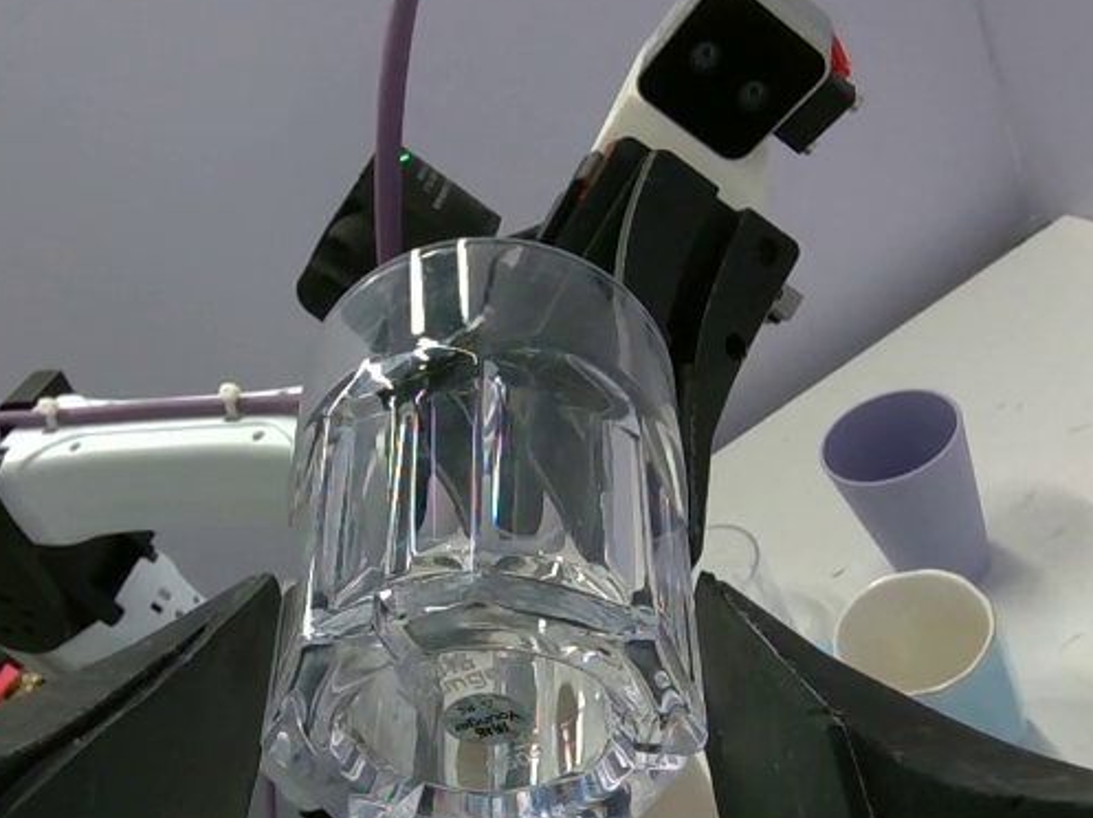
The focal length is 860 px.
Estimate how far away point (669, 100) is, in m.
0.250
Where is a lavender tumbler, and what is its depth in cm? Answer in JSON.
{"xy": [882, 451], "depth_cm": 59.1}
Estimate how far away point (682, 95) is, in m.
0.249
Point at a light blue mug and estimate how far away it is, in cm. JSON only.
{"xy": [918, 632], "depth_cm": 48.9}
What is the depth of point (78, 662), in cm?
47.7
